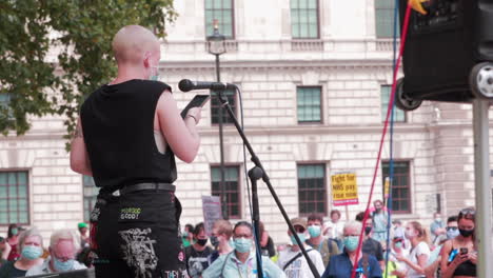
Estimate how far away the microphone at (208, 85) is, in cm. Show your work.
Edges: (177, 85), (237, 85)
True size across the view ≈ 30.3 cm
Size in pixels = 237 - 177 = 60 px
Focal length ≈ 1110 px
Depth = focal length × true size / size in pixels = 1110 × 30.3 / 60 = 560.5 cm
